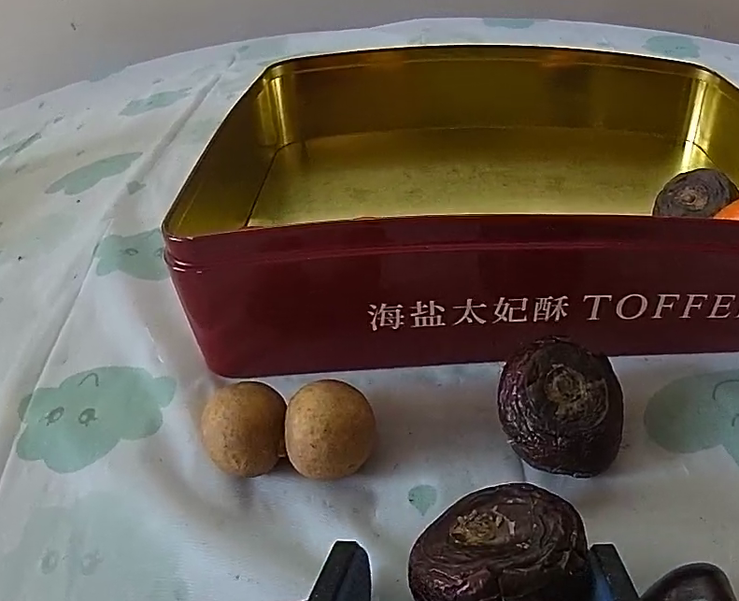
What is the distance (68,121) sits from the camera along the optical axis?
451 millimetres

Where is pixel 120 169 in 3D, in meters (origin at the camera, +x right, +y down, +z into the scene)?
(-0.157, -0.086, 0.330)

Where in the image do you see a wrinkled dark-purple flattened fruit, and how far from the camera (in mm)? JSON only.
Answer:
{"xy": [498, 559], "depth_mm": 97}

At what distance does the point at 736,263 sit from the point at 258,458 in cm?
14.3

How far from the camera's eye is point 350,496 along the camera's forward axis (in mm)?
140

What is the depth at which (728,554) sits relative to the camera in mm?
111

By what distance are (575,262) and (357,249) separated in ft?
0.19

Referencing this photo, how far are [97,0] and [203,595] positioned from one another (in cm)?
74.2

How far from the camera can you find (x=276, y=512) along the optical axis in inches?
5.48

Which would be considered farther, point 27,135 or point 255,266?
point 27,135

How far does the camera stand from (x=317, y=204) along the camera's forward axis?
257 mm

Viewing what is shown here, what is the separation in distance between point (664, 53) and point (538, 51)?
0.27 m

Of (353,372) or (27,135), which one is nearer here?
(353,372)

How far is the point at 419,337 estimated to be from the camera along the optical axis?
6.49 inches

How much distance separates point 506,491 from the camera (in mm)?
112

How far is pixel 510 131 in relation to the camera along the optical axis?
300mm

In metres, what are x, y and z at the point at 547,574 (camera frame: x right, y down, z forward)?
(0.032, 0.050, 0.094)

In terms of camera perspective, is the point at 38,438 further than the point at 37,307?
No
